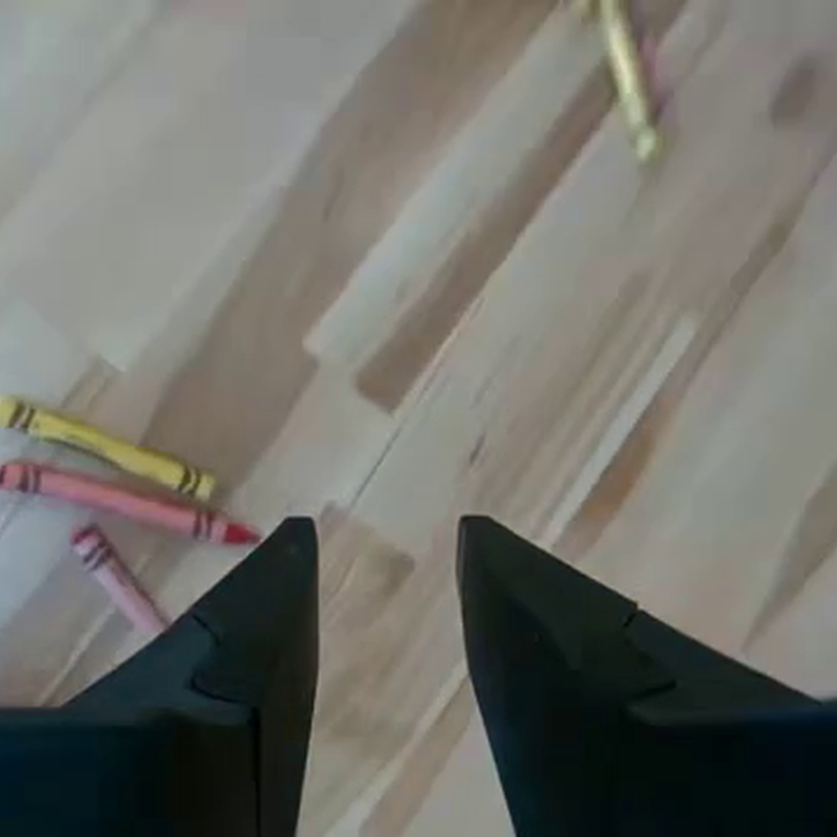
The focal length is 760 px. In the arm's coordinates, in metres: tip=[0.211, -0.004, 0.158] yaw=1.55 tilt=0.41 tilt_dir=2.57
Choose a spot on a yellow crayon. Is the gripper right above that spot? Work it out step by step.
Yellow crayon: at (24, 417)
Spot straight below the gripper: (251, 477)
Offset right in the image ≈ -0.078 m
Offset up in the image ≈ 0.022 m
Image right, in the arm's axes = (cos(yaw), sin(yaw)) = (cos(1.55), sin(1.55)) = (0.021, 1.000)
Image up, in the arm's axes = (-sin(yaw), cos(yaw)) = (-1.000, 0.021)
Move = offset right × image right + offset up × image up = -0.078 × (0.021, 1.000) + 0.022 × (-1.000, 0.021) = (-0.024, -0.078) m
Goal = tip + move = (0.211, -0.004) + (-0.024, -0.078) = (0.187, -0.082) m
Distance to move = √((-0.024)² + (-0.078)²) = 0.082 m
Lined up (within 0.02 m)? 0.082 ≥ 0.02, so no
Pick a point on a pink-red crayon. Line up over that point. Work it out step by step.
Pink-red crayon: at (29, 477)
Spot straight below the gripper: (251, 477)
Offset right in the image ≈ -0.077 m
Offset up in the image ≈ 0.001 m
Image right, in the arm's axes = (cos(yaw), sin(yaw)) = (cos(1.55), sin(1.55)) = (0.021, 1.000)
Image up, in the arm's axes = (-sin(yaw), cos(yaw)) = (-1.000, 0.021)
Move = offset right × image right + offset up × image up = -0.077 × (0.021, 1.000) + 0.001 × (-1.000, 0.021) = (-0.003, -0.077) m
Goal = tip + move = (0.211, -0.004) + (-0.003, -0.077) = (0.208, -0.081) m
Distance to move = √((-0.003)² + (-0.077)²) = 0.077 m
Lined up before the move (within 0.02 m)? 0.077 ≥ 0.02, so no
